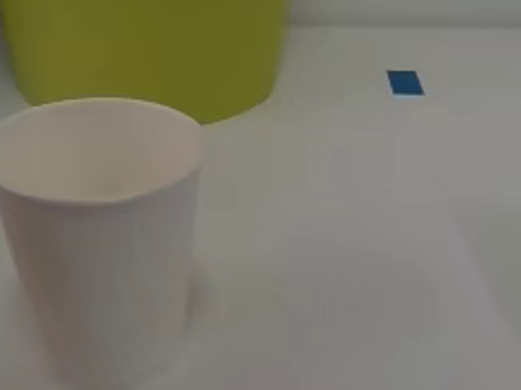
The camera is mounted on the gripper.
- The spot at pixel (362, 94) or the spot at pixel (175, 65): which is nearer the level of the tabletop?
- It's the spot at pixel (362, 94).
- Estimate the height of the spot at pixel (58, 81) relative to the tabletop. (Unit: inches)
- It's 0.8 inches up.
